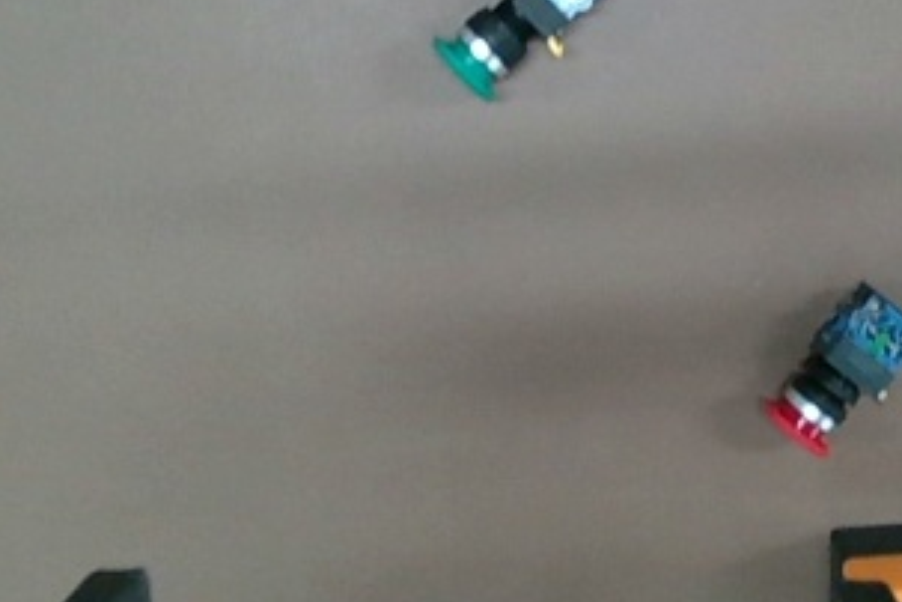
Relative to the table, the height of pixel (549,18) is 25 millimeters.
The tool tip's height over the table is 382 millimeters.
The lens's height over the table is 533 millimeters.
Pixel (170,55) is 0 millimeters above the table.
